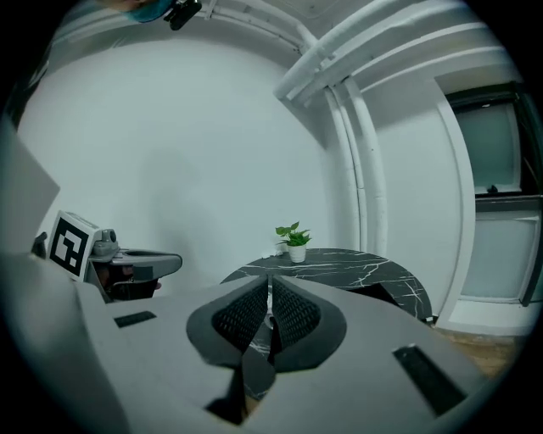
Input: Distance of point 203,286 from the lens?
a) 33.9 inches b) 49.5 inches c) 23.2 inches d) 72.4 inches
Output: c) 23.2 inches
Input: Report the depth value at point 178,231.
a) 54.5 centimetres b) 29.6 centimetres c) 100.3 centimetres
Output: a) 54.5 centimetres
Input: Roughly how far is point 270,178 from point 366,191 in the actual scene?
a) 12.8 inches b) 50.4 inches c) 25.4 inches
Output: c) 25.4 inches
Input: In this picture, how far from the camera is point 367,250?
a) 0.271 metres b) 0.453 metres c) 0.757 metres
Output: c) 0.757 metres
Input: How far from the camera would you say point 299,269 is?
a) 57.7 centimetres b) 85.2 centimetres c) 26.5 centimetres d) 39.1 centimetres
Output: a) 57.7 centimetres
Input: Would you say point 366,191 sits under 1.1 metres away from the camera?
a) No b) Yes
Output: b) Yes
